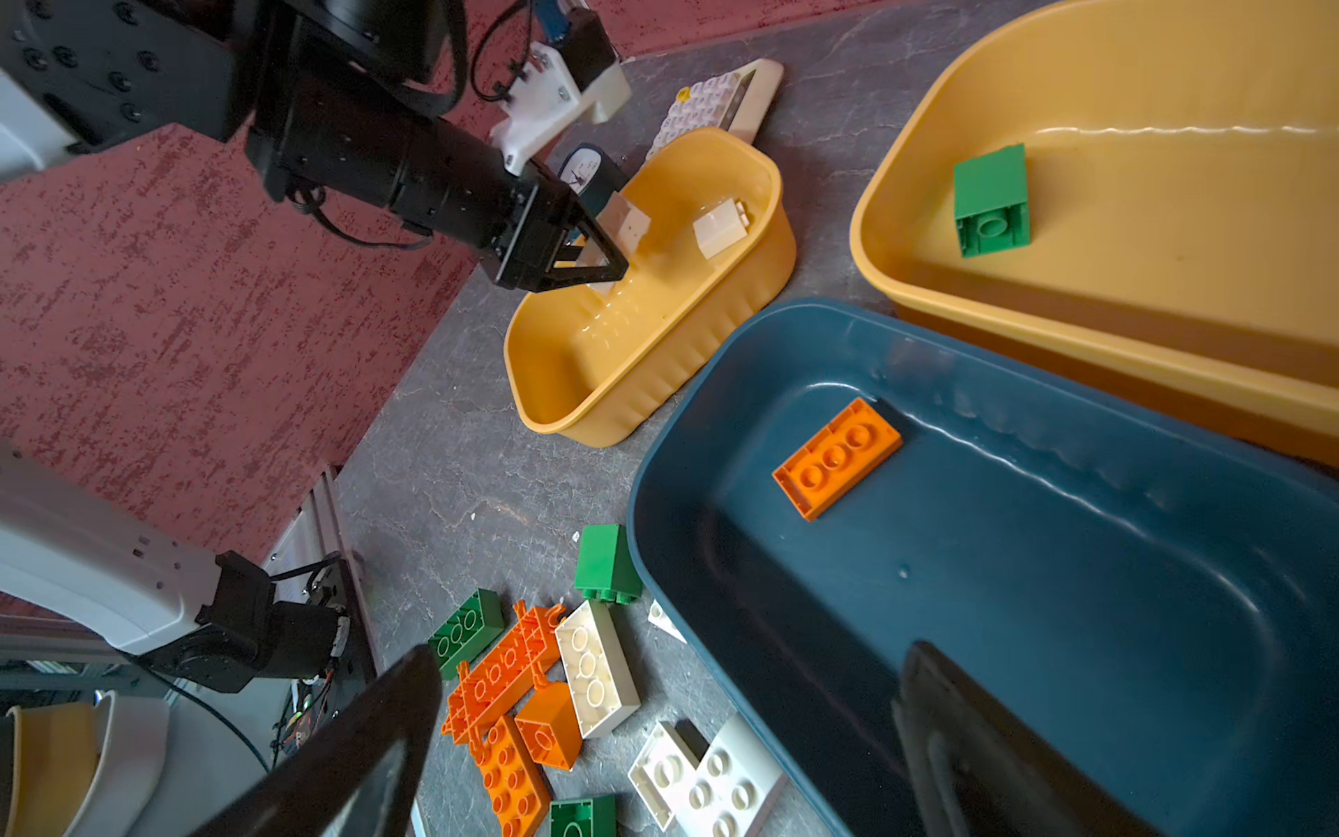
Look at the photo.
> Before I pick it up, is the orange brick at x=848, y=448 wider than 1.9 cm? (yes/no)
yes
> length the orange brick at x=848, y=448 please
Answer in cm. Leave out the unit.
6.5
